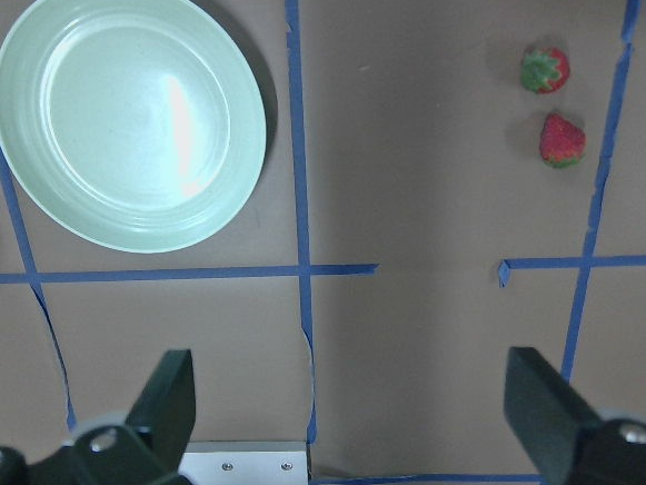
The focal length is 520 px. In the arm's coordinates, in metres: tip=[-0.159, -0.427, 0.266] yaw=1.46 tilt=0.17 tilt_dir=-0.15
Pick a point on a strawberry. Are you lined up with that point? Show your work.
Strawberry: pixel (545, 67)
Spot straight below the gripper: (334, 158)
Offset right in the image ≈ 0.142 m
Offset up in the image ≈ 0.067 m
Image right, in the arm's axes = (cos(yaw), sin(yaw)) = (cos(1.46), sin(1.46)) = (0.111, 0.994)
Image up, in the arm's axes = (-sin(yaw), cos(yaw)) = (-0.994, 0.111)
Move = offset right × image right + offset up × image up = 0.142 × (0.111, 0.994) + 0.067 × (-0.994, 0.111) = (-0.051, 0.149) m
New position = tip + move = (-0.159, -0.427) + (-0.051, 0.149) = (-0.210, -0.278) m
Distance to move = √((-0.051)² + 0.149²) = 0.157 m
Lined up (within 0.02 m)? 0.157 ≥ 0.02, so no
